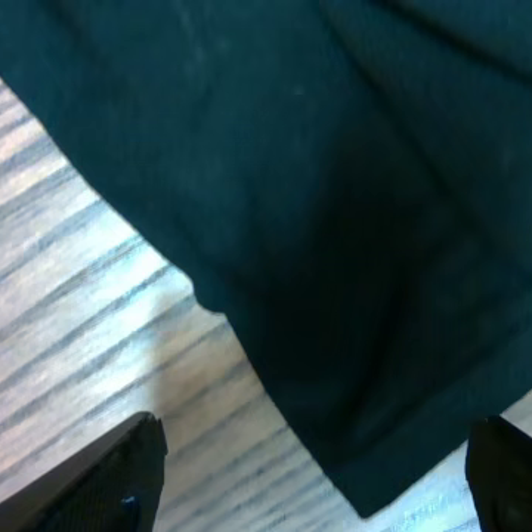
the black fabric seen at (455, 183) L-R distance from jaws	33 mm to the right
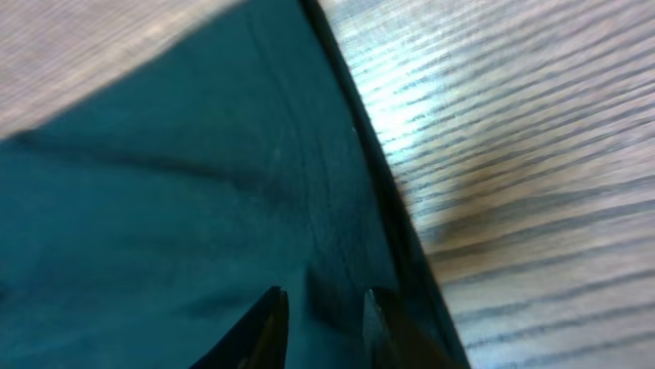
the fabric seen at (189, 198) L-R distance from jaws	57 mm to the left
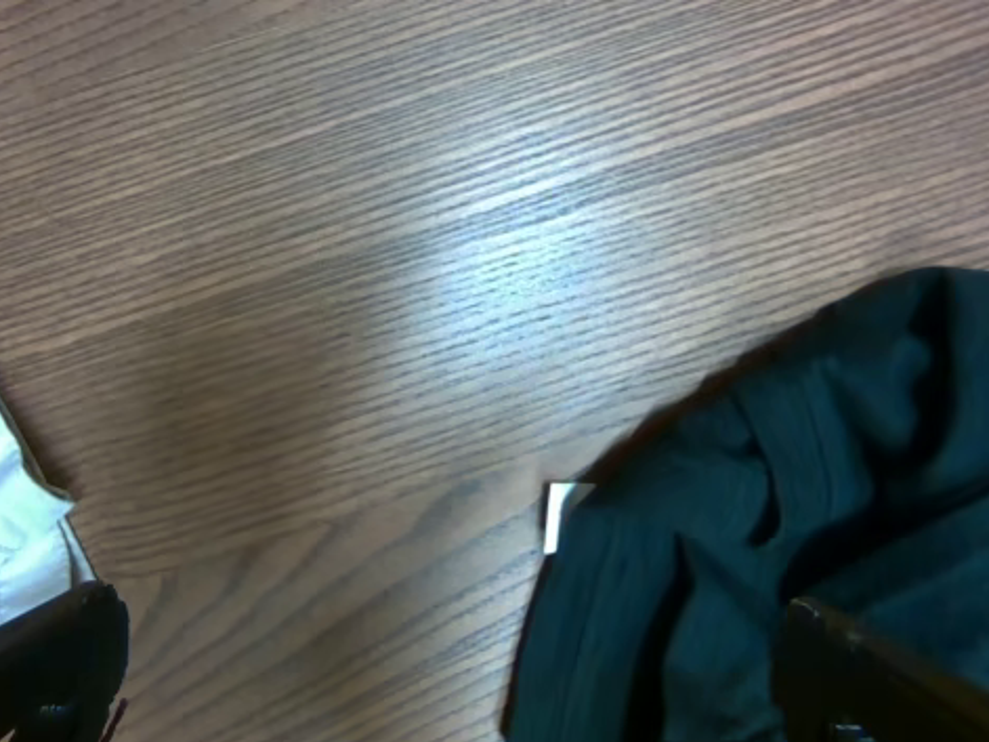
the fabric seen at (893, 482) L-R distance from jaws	150 mm to the right
